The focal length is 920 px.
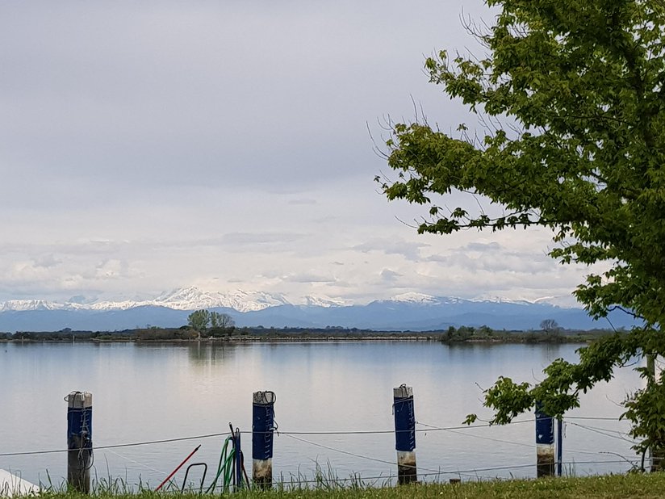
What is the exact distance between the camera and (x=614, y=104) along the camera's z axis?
15.9m

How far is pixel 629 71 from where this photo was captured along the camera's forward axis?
51.1 ft

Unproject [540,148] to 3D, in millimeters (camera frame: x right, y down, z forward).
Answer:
(3583, -1734, 15923)

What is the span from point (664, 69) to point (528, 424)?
104 ft

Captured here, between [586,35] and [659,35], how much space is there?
1226 mm

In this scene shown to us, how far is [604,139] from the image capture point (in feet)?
52.0

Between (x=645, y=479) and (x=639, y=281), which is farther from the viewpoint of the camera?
(x=639, y=281)

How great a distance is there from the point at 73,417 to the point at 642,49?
1171 cm

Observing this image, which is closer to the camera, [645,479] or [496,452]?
[645,479]

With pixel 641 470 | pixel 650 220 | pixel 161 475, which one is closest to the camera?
pixel 650 220

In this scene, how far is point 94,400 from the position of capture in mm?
60450

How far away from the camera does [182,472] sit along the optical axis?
3143 cm

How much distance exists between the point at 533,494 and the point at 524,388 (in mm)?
5596

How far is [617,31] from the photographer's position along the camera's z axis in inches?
597

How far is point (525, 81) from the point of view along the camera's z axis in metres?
15.7

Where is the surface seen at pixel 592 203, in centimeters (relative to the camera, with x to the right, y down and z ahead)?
(455, -81, 1616)

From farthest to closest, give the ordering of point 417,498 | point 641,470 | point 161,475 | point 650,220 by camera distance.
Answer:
point 161,475 → point 641,470 → point 650,220 → point 417,498

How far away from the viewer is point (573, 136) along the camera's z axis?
16.4 meters

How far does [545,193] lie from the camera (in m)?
15.4

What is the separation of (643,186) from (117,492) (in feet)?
31.3

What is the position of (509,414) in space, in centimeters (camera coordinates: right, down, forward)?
(362, 337, 1883)

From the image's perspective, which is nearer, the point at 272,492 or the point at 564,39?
the point at 272,492

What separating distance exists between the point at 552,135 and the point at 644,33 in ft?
7.27
